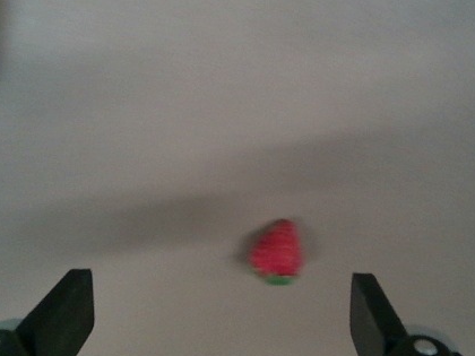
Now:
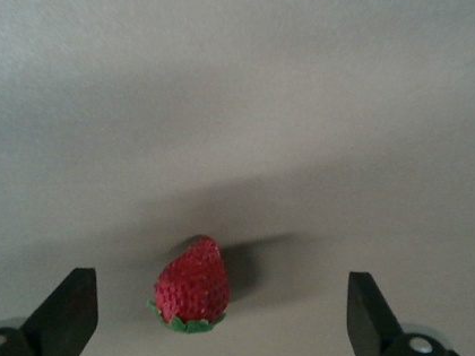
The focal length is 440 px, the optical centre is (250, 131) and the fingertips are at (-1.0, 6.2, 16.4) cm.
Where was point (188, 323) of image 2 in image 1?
[276, 278]
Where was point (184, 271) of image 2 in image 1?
[275, 243]
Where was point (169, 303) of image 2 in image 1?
[264, 264]
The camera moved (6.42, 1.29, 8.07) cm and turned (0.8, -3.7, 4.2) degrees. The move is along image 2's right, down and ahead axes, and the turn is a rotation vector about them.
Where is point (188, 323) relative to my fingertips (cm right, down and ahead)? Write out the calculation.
In image 1: (276, 278)
Lens distortion: small
Corrected for the turn = (276, 278) rotated by (-0.8, 3.7, -4.2) degrees = (316, 282)
Shift in x = 316 - 188 = 128 px
Pixels from centre = 316 - 250 = 66 px
Depth = (focal length * move right - pixels from centre * move ahead) / shift = (440 * 6.42 - 66 * 8.07) / 128 = (2824.8 - 532.62) / 128 = 2292.18 / 128 = 17.9 cm
Right of the camera = (x - centre x) * depth / focal length = (188 - 250) * 17.9 / 440 = -2.5 cm
Down from the camera = (y - centre y) * depth / focal length = (323 - 131) * 17.9 / 440 = 7.8 cm
Offset = (right, down, depth) - fingertips = (-2.5, 7.8, 17.9) - (-1.0, 6.2, 16.4) = (-1.5, 1.6, 1.5) cm
Between the fingers? maybe
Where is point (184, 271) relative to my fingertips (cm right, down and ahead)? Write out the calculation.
In image 1: (275, 243)
Lens distortion: small
Corrected for the turn = (275, 243) rotated by (-0.8, 3.7, -4.2) degrees = (312, 247)
Shift in x = 312 - 184 = 128 px
Pixels from centre = 312 - 250 = 62 px
Depth = (focal length * move right - pixels from centre * move ahead) / shift = (440 * 6.42 - 62 * 8.07) / 128 = (2824.8 - 500.34) / 128 = 2324.46 / 128 = 18.2 cm
Right of the camera = (x - centre x) * depth / focal length = (184 - 250) * 18.2 / 440 = -2.7 cm
Down from the camera = (y - centre y) * depth / focal length = (271 - 131) * 18.2 / 440 = 5.8 cm
Offset = (right, down, depth) - fingertips = (-2.7, 5.8, 18.2) - (-1.0, 6.2, 16.4) = (-1.7, -0.4, 1.8) cm
Between the fingers? no
